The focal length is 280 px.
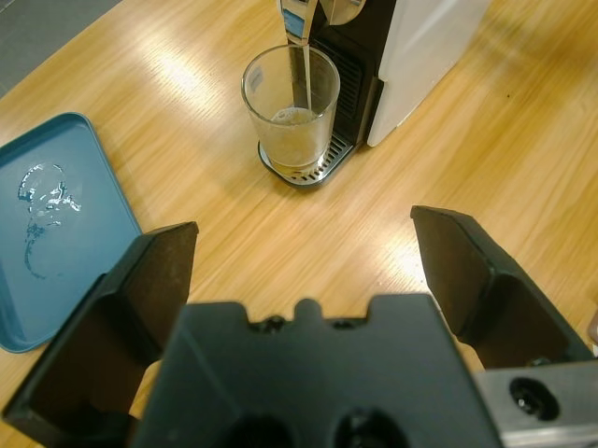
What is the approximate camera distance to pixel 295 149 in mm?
232

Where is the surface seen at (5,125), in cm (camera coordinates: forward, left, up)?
(33.3, 37.8, 14.7)

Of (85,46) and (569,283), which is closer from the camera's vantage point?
(569,283)

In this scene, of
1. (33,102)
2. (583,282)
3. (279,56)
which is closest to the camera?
(279,56)

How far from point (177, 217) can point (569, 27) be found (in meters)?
0.558

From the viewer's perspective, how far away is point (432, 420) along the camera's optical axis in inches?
1.55

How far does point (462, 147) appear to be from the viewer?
306 millimetres

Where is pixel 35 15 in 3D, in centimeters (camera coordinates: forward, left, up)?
(141.6, 149.3, 125.4)

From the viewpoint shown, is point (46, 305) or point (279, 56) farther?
point (46, 305)

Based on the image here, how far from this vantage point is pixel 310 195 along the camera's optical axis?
297 millimetres

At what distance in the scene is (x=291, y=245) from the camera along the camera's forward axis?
28.4 cm

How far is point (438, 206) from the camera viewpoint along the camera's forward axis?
289 mm

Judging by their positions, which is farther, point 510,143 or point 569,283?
point 510,143

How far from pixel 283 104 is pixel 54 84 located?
319 mm

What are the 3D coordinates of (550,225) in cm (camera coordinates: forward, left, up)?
(28.1, -25.1, 1.7)

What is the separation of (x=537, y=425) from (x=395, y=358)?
0.023 m

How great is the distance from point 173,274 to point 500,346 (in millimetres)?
104

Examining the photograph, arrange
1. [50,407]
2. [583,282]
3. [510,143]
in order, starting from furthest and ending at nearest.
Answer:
[510,143] → [583,282] → [50,407]

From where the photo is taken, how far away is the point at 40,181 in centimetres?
30.9

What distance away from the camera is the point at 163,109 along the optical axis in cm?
33.1

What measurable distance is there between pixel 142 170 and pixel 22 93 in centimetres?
21.9

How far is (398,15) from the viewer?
0.507ft

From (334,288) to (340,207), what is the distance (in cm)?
8.5
